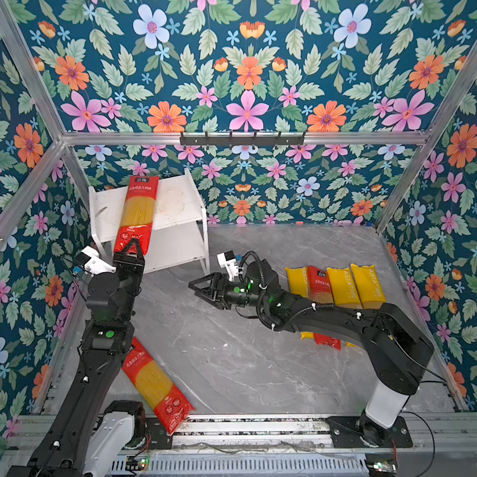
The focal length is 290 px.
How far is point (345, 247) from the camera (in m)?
1.16
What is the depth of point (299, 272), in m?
1.05
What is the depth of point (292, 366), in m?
0.87
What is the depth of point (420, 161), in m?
0.99
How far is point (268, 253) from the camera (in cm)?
114.5
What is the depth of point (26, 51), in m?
0.77
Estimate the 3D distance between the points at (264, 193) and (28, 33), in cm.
83.7
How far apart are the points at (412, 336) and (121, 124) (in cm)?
95.5
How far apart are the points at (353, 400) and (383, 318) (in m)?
0.42
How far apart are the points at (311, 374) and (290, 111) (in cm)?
79.6
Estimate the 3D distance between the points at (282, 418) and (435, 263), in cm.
69.8
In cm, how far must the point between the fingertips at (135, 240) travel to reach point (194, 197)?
20.9
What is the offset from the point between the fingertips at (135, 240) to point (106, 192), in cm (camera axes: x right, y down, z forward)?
-12.4, -14.6, 12.7
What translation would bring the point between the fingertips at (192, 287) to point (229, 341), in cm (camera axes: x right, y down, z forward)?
10.0, 18.7, 15.0
